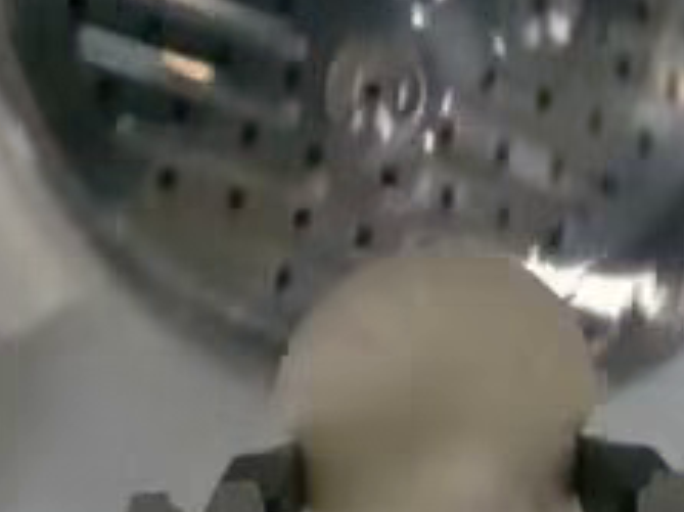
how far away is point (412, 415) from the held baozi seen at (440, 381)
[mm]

Around 10 mm, point to point.

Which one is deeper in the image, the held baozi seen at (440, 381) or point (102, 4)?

Point (102, 4) is the farther one.

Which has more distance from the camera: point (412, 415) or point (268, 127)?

Point (268, 127), it's more distant.

